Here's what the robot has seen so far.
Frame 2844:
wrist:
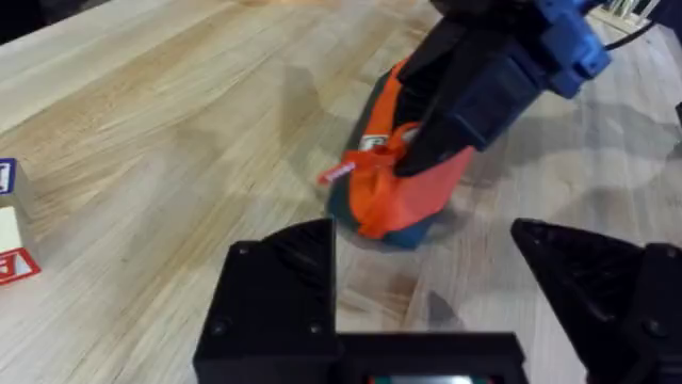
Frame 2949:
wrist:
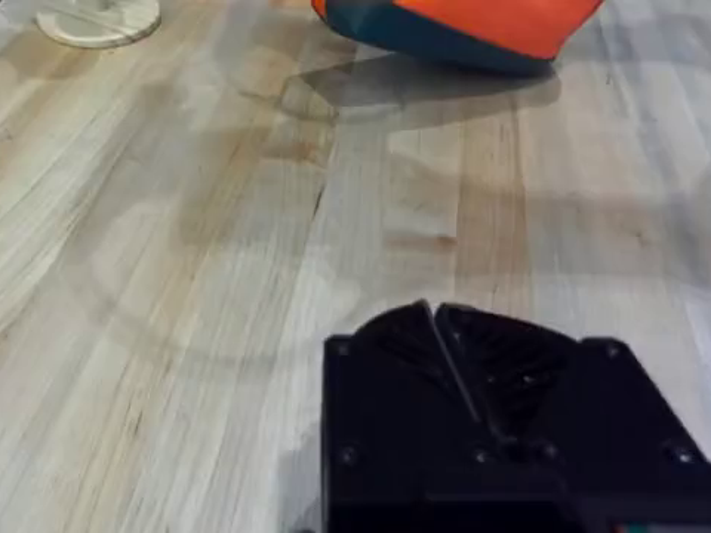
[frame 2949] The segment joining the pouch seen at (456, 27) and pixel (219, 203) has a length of 20.7 cm.
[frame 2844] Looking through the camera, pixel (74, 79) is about 33.3 cm away.
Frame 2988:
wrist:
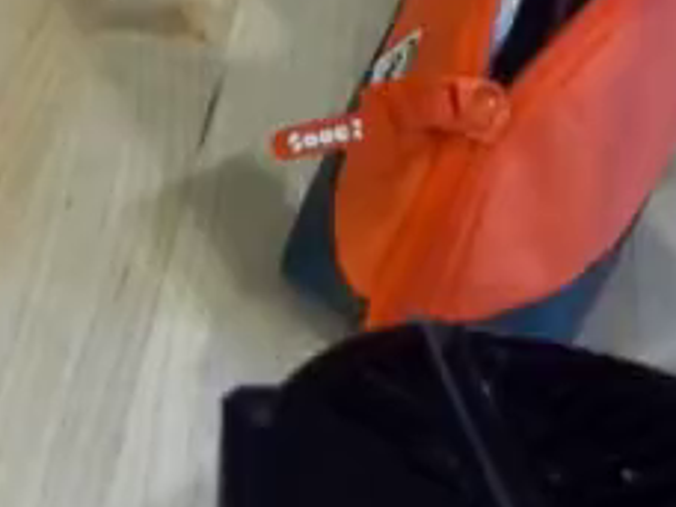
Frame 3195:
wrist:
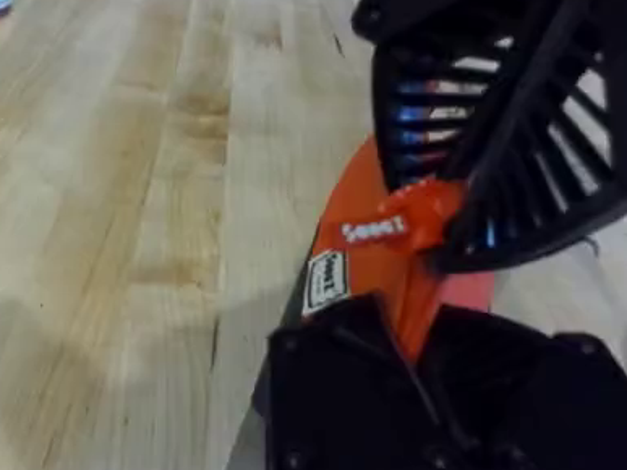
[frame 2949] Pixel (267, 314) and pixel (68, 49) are 30.0 cm apart.
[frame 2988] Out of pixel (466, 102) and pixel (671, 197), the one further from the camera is pixel (671, 197).
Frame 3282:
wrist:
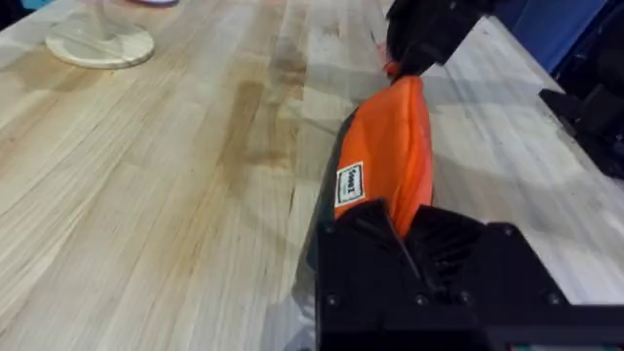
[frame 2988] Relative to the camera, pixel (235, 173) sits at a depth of 33.4 cm.
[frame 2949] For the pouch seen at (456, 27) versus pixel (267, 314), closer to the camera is pixel (267, 314).
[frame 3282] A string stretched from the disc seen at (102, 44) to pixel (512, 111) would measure 52.6 cm.
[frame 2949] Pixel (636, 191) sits 39.8 cm from the camera.
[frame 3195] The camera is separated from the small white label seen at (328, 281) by 21.6 cm.
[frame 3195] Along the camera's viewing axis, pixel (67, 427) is 22.3 cm out.
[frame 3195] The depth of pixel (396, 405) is 13.7 cm.
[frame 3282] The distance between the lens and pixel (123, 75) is 35.6 cm.
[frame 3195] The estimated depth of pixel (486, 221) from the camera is 15.8 cm.
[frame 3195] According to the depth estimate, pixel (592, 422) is 14.3 cm from the camera.
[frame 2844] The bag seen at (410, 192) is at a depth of 26.2 cm.
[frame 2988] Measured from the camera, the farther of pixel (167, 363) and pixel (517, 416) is pixel (167, 363).
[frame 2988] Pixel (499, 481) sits 12.7 cm from the camera.
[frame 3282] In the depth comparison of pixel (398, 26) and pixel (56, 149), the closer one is pixel (56, 149).
